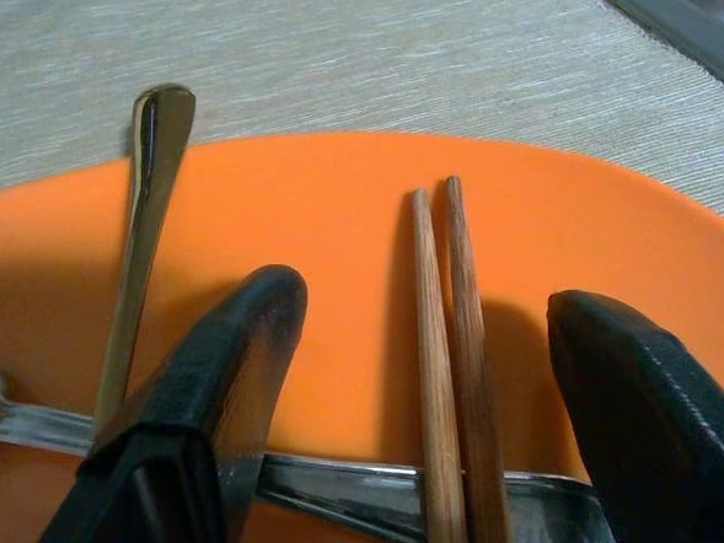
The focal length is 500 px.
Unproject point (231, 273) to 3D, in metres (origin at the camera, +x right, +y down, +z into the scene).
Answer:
(-0.033, 0.000, 0.126)

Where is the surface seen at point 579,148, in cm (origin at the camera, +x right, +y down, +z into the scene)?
(7.3, -4.1, 16.2)

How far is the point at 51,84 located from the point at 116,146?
62 millimetres

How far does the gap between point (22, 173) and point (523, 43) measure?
0.20 m

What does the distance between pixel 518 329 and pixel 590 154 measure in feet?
0.27

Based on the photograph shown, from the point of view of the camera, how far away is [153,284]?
125 millimetres

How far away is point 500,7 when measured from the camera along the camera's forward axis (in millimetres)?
217

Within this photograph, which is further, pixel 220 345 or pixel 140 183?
pixel 140 183

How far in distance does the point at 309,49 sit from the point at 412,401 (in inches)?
6.46

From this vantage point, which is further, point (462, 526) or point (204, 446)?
point (462, 526)

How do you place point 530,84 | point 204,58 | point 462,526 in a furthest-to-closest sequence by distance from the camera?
point 204,58, point 530,84, point 462,526

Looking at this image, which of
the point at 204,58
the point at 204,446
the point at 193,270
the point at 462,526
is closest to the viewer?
the point at 204,446

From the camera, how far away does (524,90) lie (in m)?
0.18

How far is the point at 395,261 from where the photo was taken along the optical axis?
0.411 feet

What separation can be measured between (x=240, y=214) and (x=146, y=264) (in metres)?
0.03

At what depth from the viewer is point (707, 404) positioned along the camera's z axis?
0.06 m

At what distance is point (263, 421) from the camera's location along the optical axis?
3.24 inches

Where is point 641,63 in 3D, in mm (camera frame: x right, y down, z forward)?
(109, -82, 187)

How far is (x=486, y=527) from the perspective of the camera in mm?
81

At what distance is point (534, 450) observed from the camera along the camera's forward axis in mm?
95

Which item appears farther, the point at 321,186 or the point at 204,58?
the point at 204,58

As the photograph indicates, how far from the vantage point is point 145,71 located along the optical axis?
209 millimetres

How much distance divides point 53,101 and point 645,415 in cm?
23.1
